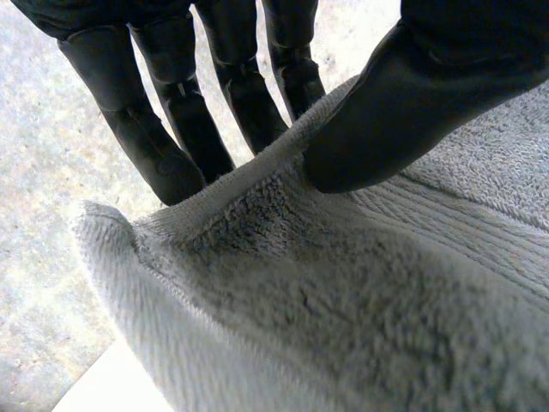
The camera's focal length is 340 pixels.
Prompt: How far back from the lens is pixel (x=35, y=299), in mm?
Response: 483 mm

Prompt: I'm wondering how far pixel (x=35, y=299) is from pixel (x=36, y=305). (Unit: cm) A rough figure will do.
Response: 1 cm

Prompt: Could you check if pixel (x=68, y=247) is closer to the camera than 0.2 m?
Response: no

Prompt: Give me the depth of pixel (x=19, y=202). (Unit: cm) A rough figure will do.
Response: 47 cm

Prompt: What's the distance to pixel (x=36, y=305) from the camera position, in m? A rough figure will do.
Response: 0.48 m

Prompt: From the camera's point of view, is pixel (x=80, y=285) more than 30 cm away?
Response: yes

